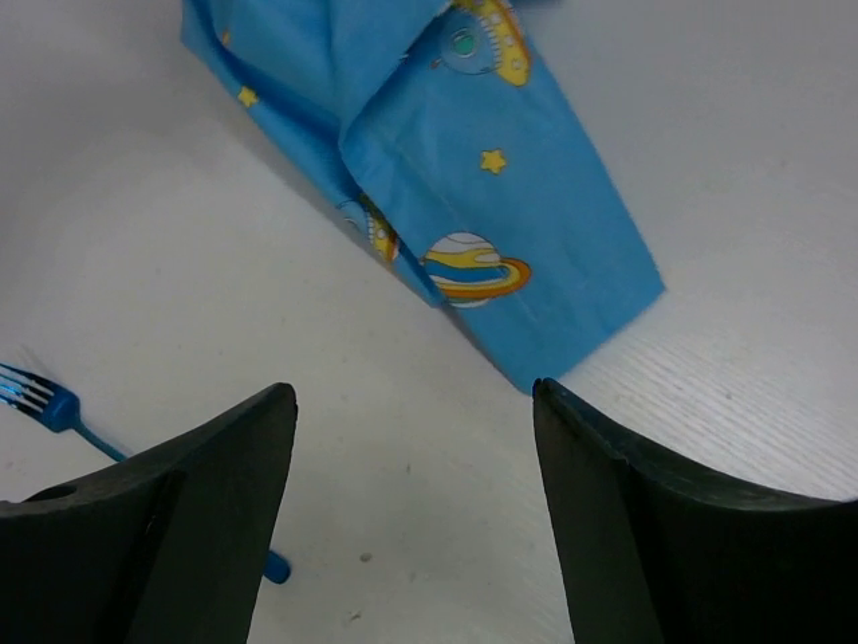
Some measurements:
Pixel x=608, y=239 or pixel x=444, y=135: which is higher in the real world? pixel x=444, y=135
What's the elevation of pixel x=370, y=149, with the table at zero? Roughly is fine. 51 mm
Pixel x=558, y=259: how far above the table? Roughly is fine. 23 mm
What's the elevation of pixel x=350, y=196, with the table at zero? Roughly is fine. 25 mm
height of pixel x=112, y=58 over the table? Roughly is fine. 0 mm
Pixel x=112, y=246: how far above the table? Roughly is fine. 0 mm
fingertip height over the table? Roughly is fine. 116 mm
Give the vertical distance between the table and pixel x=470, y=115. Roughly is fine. 53 mm
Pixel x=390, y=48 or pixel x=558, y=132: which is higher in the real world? pixel x=390, y=48
